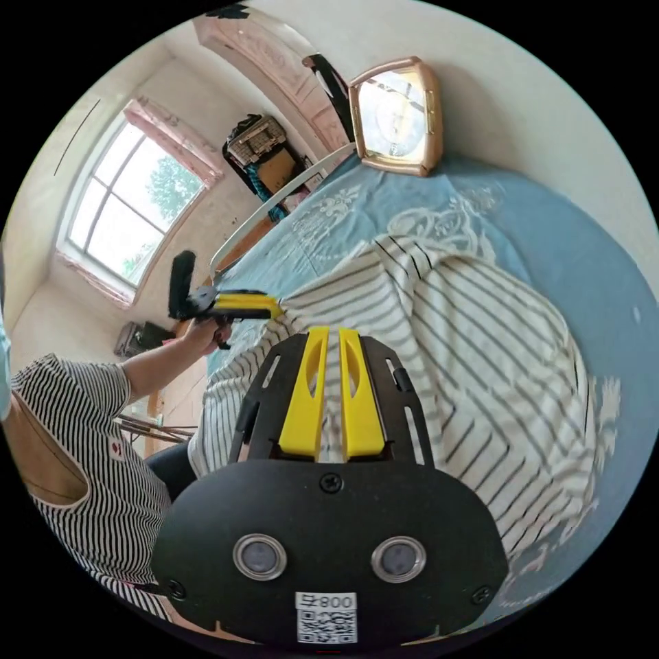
Tell me how far into the scene the spot at (470, 357) sits, measured from the camera. In inches, please. Format: JSON -> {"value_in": 9.1}
How far off is the spot at (335, 219) from whoever took this picture in inches? Format: JSON -> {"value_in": 23.0}
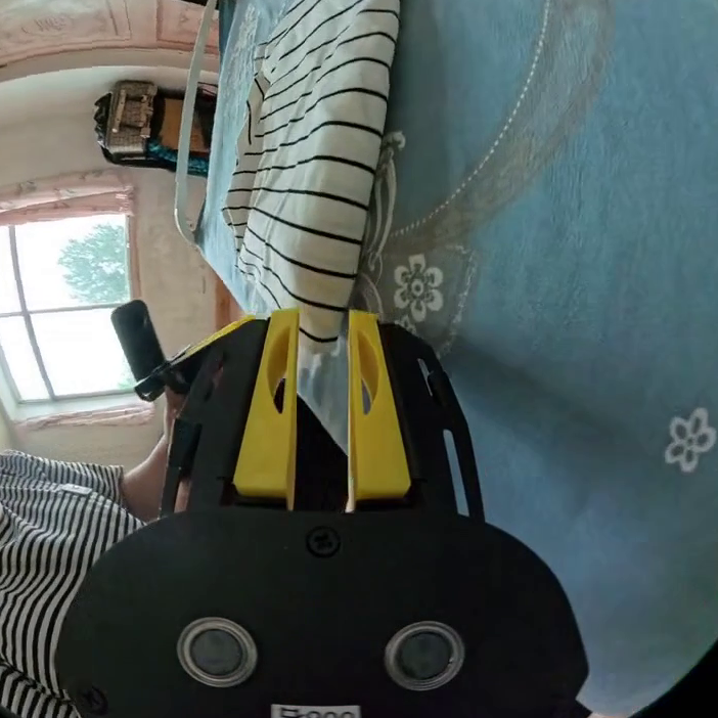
Tell me how far into the scene the spot at (74, 395) sits, measured from the camera. In inches, please. Format: JSON -> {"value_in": 115.6}
How far off is the spot at (88, 301) from whoever took this picture in inches? Format: JSON -> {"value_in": 100.6}
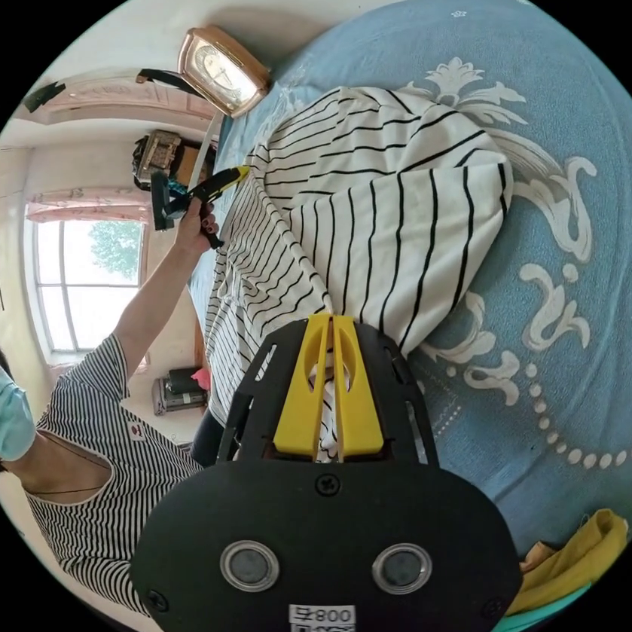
Tell me how far into the scene the spot at (242, 468) sits, measured from the camera. In inches, please. Format: JSON -> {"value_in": 1.9}
How far off is the spot at (147, 256) from whoever took this picture in inches? Format: JSON -> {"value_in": 109.7}
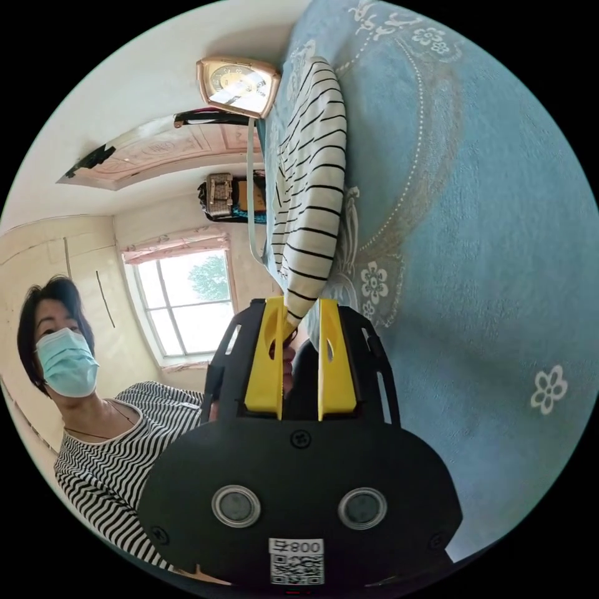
Tell me how far into the scene the spot at (426, 335) sits, measured from the camera. In inches, please. Format: JSON -> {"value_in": 4.1}
How far off is the spot at (170, 202) from whoever took this picture in inches? Format: JSON -> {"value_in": 96.1}
